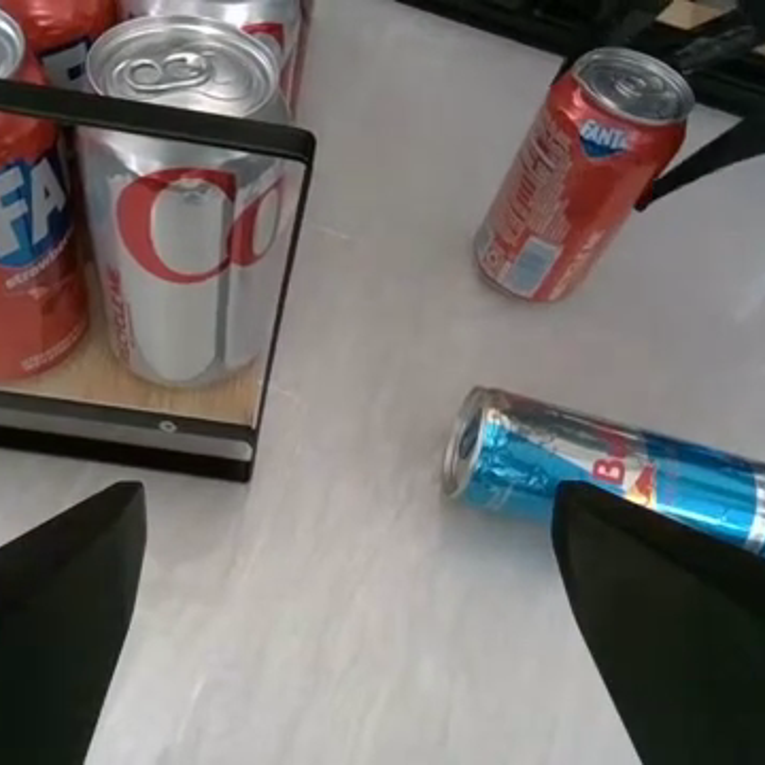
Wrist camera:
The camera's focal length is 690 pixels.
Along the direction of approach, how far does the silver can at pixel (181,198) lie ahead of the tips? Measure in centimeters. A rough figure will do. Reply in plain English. About 10 cm along the axis.
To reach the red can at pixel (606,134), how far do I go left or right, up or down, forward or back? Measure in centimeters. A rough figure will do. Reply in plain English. Move 13 cm to the right, 6 cm up and 21 cm forward.
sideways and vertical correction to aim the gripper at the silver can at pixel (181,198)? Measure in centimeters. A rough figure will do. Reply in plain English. The offset is 4 cm to the left and 4 cm up.
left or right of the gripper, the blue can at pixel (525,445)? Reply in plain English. Looks like right.
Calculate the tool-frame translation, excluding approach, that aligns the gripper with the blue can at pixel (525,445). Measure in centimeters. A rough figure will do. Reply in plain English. To line the gripper up with the blue can at pixel (525,445) in its own frame, it should move 9 cm to the right and 6 cm down.
